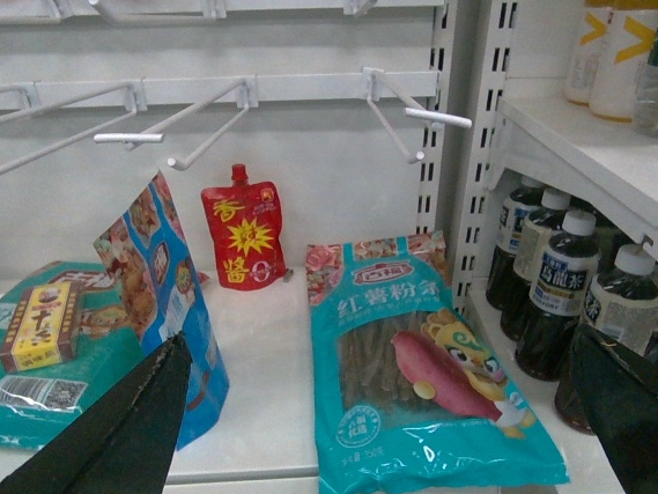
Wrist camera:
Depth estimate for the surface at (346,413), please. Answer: 427 mm.
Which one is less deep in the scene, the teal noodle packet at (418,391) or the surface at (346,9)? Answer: The teal noodle packet at (418,391).
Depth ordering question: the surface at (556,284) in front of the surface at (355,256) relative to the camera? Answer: Yes.
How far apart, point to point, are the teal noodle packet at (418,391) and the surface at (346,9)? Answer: 409 mm.
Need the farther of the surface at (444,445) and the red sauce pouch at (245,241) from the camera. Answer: The red sauce pouch at (245,241).
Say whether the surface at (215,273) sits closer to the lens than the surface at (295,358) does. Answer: No.
